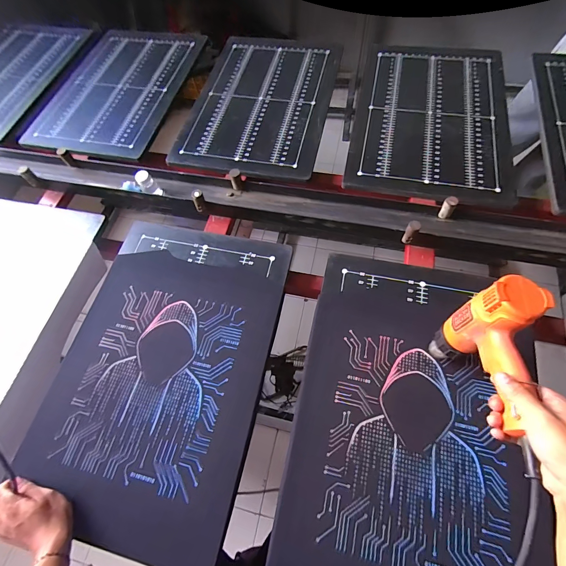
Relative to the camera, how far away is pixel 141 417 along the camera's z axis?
22.49 inches

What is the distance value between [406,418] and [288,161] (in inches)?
26.00

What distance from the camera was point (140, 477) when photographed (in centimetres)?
52.9

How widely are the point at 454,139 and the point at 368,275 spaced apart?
1.583ft

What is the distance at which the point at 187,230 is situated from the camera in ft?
2.56

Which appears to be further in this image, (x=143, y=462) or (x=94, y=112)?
(x=94, y=112)

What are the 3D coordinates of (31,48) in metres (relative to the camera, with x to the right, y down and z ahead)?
(-0.962, -0.898, 1.177)

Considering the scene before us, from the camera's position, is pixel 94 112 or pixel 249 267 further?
pixel 94 112

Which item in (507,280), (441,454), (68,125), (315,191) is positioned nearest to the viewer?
(507,280)

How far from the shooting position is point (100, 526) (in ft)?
1.67

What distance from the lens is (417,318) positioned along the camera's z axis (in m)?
0.61

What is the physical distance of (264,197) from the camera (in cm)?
76.7

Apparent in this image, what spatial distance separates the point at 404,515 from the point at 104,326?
0.65 metres

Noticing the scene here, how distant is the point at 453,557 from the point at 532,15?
8.346 ft

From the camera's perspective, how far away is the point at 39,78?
3.634 ft

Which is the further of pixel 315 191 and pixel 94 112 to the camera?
pixel 94 112

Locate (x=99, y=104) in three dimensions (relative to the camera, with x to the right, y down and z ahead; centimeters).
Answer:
(-58.3, -56.8, 97.9)

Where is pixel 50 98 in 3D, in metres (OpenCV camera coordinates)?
(-0.759, -0.603, 1.006)

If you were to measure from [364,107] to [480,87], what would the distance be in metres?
0.35

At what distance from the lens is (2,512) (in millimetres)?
478

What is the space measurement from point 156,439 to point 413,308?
54.3cm

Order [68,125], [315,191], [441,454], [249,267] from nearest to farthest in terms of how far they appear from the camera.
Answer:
[441,454], [249,267], [315,191], [68,125]

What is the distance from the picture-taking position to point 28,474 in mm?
544
